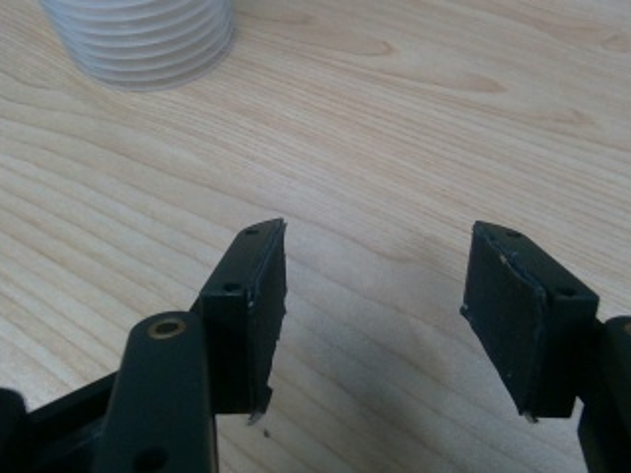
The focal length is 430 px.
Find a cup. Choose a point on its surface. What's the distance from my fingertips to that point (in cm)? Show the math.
Where the fingertips would meet: at (368, 261), depth ≈ 11.2 cm
Cup: at (142, 44), depth ≈ 15.3 cm
Forward = object depth − fingertip depth = 15.3 − 11.2 = 4.1 cm
Right of the fingertips ≈ -7.8 cm
Down from the fingertips ≈ -7.6 cm
Straight-line distance = √(forward² + right² + down²) = √(4.1² + (-7.8)² + (-7.6)²) = 11.6 cm
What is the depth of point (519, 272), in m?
0.08
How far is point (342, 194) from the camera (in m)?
0.15
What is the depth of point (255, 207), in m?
0.14
